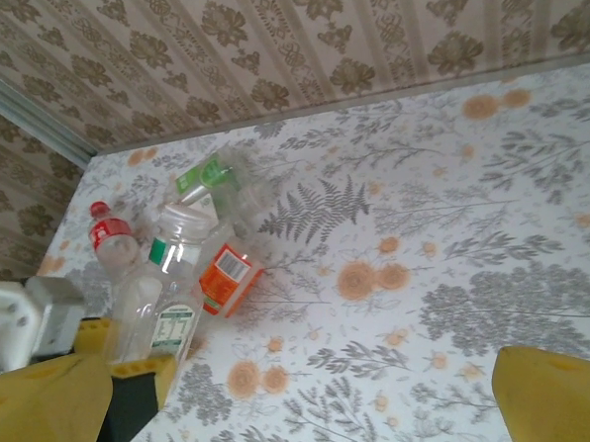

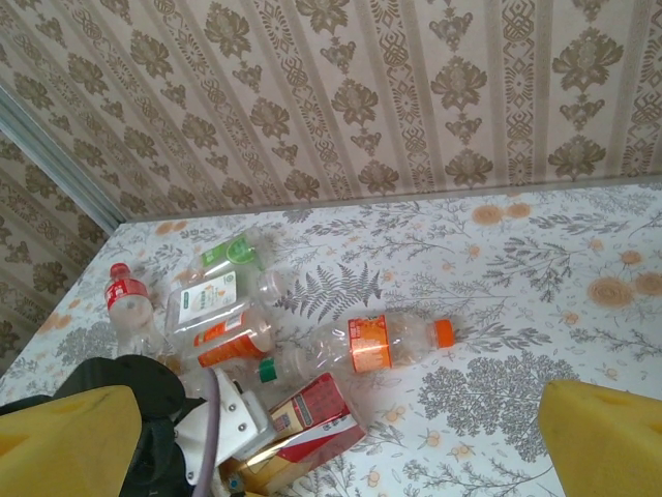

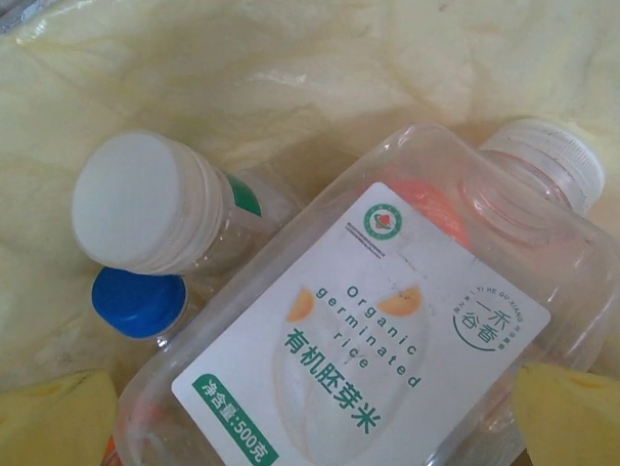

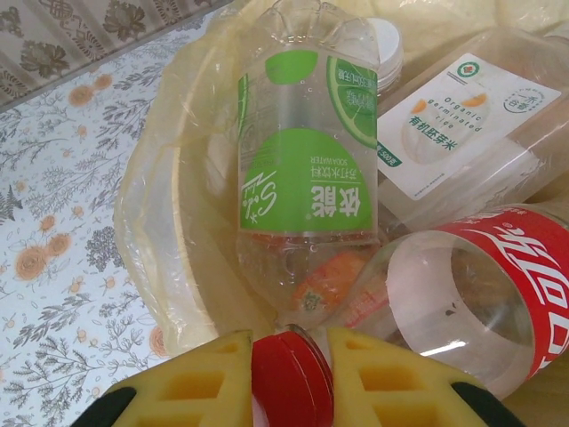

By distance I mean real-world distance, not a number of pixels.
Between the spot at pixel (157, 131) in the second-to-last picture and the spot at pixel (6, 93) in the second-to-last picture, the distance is 4.3 centimeters.
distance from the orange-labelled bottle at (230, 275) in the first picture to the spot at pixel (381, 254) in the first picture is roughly 17.7 centimeters
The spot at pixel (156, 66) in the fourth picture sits 55.0 centimeters from the camera.
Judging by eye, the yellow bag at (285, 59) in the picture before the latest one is 11.9 centimeters from the camera.
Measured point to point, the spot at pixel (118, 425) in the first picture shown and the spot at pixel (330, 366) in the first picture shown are 21.5 centimeters apart.
